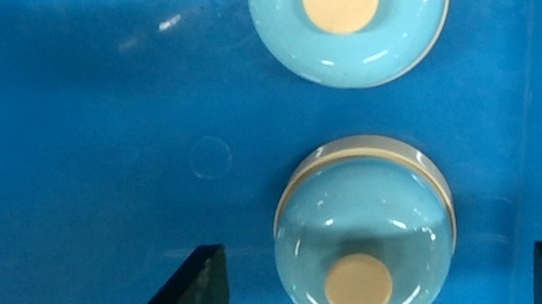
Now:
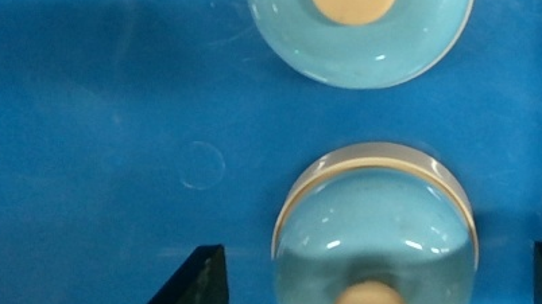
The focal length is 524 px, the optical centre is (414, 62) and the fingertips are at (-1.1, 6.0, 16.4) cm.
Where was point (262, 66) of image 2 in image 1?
[264, 69]
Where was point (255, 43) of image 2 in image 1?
[257, 49]
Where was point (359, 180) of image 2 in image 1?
[350, 168]
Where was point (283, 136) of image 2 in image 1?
[283, 130]
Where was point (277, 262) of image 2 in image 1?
[278, 241]
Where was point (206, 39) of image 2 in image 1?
[214, 46]
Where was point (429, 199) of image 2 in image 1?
[412, 184]
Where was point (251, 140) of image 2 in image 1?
[255, 134]
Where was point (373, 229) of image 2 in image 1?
[362, 210]
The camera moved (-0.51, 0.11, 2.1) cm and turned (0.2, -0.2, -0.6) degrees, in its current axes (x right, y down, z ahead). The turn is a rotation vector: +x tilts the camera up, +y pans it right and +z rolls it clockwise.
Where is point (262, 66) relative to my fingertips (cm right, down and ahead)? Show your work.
In image 1: (264, 69)
Lens distortion: small
With the camera's turn undone = (264, 69) rotated by (-0.2, 0.2, 0.6) degrees = (266, 69)
Disparity in x = 266 - 262 = 4 px, too small to triangulate
Estimated depth ≈ 16.1 cm
Right of the camera = (x - centre x) × depth / focal length = (262 - 414) × 16.1 / 524 = -4.7 cm
Down from the camera = (y - centre y) × depth / focal length = (66 - 62) × 16.1 / 524 = 0.1 cm
Offset = (right, down, depth) - fingertips = (-4.7, 0.1, 16.1) - (-1.1, 6.0, 16.4) = (-3.6, -5.9, -0.3) cm
Between the fingers? no
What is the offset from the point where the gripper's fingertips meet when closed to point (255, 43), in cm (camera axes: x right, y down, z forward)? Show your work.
In image 1: (257, 49)
Lens distortion: small
With the camera's turn undone = (257, 49) rotated by (-0.2, 0.2, 0.6) degrees = (259, 49)
Disparity in y = 49 - 43 = 6 px, too small to triangulate
Estimated depth ≈ 15.9 cm
Right of the camera = (x - centre x) × depth / focal length = (255 - 414) × 15.9 / 524 = -4.8 cm
Down from the camera = (y - centre y) × depth / focal length = (43 - 62) × 15.9 / 524 = -0.6 cm
Offset = (right, down, depth) - fingertips = (-4.8, -0.6, 15.9) - (-1.1, 6.0, 16.4) = (-3.7, -6.6, -0.5) cm
Between the fingers? no
